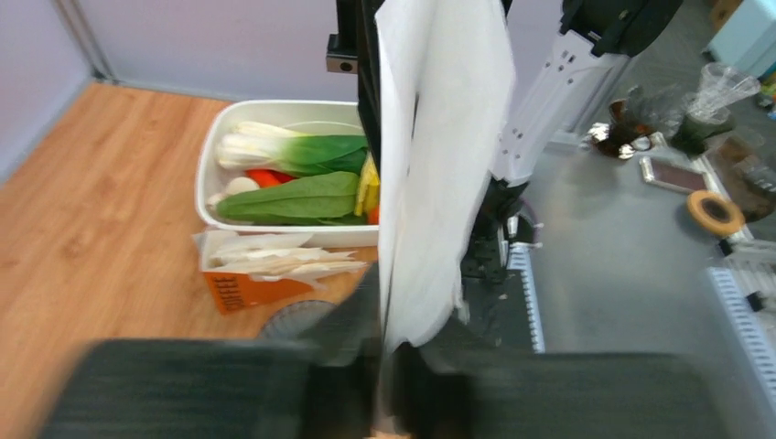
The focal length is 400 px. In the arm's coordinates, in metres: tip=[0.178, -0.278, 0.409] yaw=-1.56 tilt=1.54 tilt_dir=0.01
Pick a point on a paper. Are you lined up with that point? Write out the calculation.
Paper: pixel (446, 50)
Where the gripper would land, going straight down: (391, 269)
Gap right in the picture ≈ 0.002 m
Gap up in the picture ≈ -0.005 m (as if seen from straight overhead; perspective puts the point's pixel above the landing spot)
Picture right, in the arm's axes = (cos(yaw), sin(yaw)) = (cos(-1.56), sin(-1.56)) = (0.011, -1.000)
Picture up, in the arm's axes = (-sin(yaw), cos(yaw)) = (1.000, 0.011)
Move = gap right * picture right + gap up * picture up = 0.002 * (0.011, -1.000) + (-0.005) * (1.000, 0.011) = (-0.005, -0.002) m
New position = tip + move = (0.178, -0.278) + (-0.005, -0.002) = (0.173, -0.280) m
Length of the move = sqrt((-0.005)^2 + (-0.002)^2) = 0.005 m
Lined up (within 0.02 m)? 0.005 < 0.02, so yes
